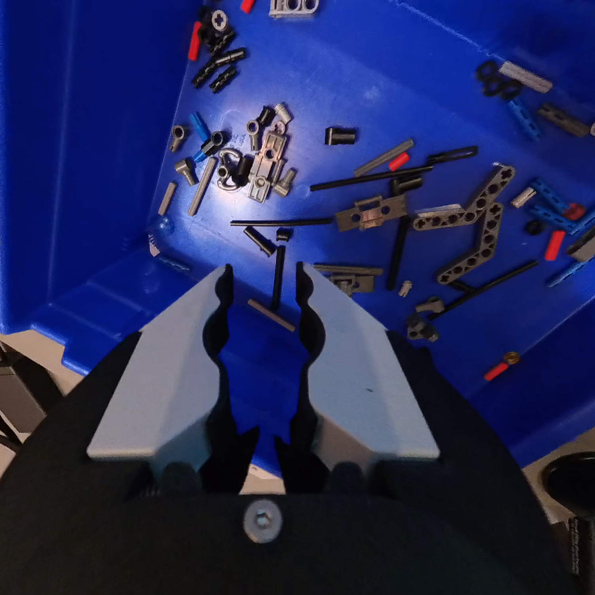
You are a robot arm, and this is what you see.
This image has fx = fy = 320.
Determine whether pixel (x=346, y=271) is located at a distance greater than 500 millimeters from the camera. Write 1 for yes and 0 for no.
0
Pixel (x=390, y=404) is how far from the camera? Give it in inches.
~2.9 inches
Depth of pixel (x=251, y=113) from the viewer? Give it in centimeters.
~17.5 centimeters
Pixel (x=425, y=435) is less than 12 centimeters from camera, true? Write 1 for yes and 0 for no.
1
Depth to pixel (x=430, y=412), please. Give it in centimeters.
~7.3 centimeters
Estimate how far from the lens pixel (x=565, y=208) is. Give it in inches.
~7.0 inches
